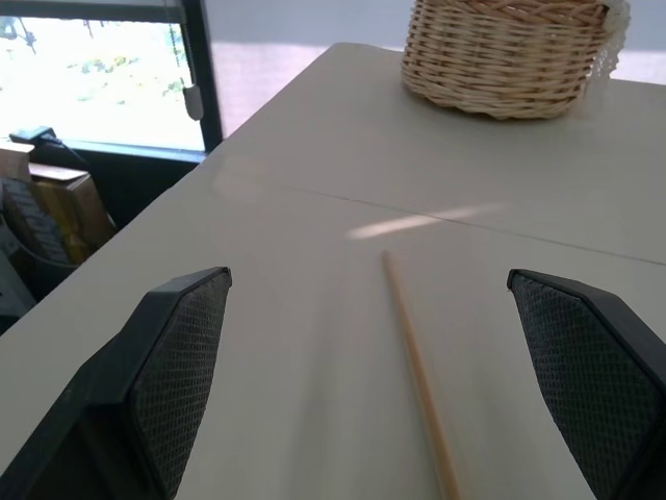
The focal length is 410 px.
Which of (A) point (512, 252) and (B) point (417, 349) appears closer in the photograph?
(B) point (417, 349)

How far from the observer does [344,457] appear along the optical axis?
166 mm

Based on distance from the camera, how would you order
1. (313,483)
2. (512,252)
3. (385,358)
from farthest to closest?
(512,252) > (385,358) > (313,483)

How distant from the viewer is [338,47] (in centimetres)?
62.5

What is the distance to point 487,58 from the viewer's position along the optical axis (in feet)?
1.31

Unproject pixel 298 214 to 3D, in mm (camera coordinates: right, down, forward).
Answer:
(-25, -26, 299)

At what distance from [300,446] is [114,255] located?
174 mm

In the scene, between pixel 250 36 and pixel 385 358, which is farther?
pixel 250 36

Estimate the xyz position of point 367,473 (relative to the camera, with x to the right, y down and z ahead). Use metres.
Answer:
(0.014, 0.088, 0.161)

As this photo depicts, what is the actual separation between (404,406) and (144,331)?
0.14 meters

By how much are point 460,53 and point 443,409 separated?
358mm

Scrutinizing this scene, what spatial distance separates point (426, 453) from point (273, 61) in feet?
2.93

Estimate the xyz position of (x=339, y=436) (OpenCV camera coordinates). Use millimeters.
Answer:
(3, 79, 173)

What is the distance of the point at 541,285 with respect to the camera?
0.09 meters

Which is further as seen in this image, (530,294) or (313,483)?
(313,483)

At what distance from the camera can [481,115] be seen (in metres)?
0.45

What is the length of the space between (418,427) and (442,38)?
38.3 cm

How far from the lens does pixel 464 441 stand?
0.548 ft

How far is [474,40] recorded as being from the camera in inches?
15.61

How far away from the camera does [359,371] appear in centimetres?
19.8

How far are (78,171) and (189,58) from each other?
468 mm

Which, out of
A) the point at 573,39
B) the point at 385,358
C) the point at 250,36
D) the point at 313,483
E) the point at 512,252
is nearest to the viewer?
the point at 313,483

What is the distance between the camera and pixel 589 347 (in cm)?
7.1
